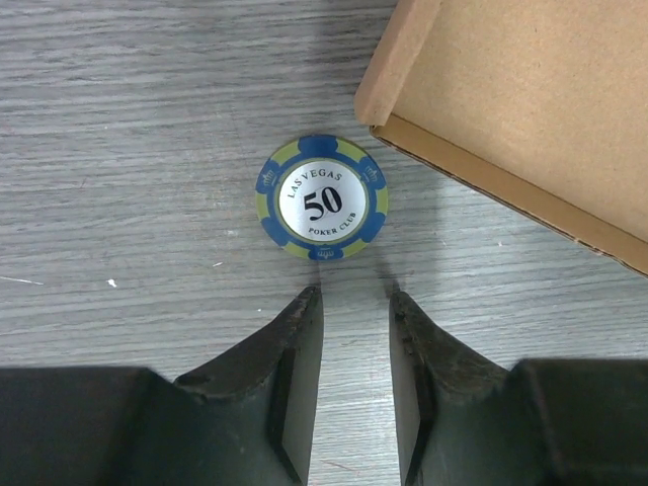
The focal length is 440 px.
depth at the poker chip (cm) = 13
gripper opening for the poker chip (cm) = 4
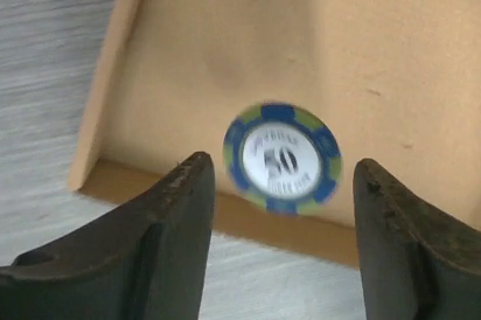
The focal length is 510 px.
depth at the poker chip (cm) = 15
